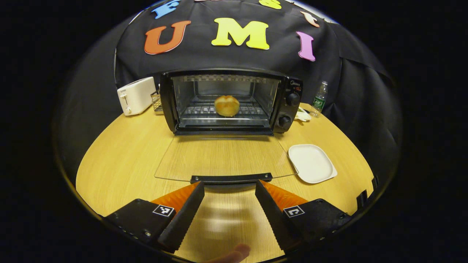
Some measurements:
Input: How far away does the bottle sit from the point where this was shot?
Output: ~39.6cm
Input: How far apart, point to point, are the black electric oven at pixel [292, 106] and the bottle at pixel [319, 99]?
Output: ~30.3cm
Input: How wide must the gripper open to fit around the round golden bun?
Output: ~6.4cm
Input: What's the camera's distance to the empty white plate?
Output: ~23.1cm
